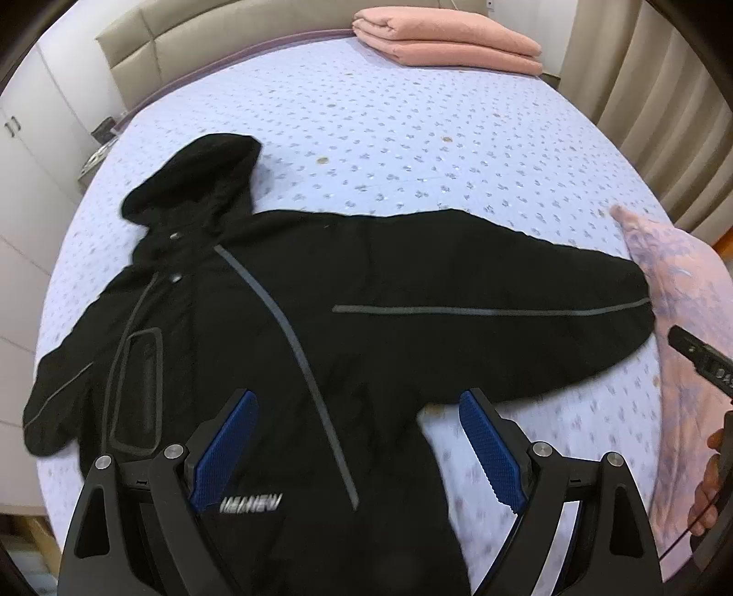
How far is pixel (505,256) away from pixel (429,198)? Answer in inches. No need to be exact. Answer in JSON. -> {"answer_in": 5}
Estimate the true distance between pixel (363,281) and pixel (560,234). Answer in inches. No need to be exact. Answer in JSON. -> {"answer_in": 12}
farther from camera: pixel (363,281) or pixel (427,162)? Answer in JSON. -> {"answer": "pixel (427,162)"}
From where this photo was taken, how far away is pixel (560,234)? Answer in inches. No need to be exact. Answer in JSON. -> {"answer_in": 13}
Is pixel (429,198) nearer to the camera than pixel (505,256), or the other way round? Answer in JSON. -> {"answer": "pixel (505,256)"}
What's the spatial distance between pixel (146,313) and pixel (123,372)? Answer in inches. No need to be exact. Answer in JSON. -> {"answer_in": 4}
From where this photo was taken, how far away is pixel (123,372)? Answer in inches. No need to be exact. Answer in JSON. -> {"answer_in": 11}
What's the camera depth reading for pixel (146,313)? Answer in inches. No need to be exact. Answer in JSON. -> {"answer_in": 12}
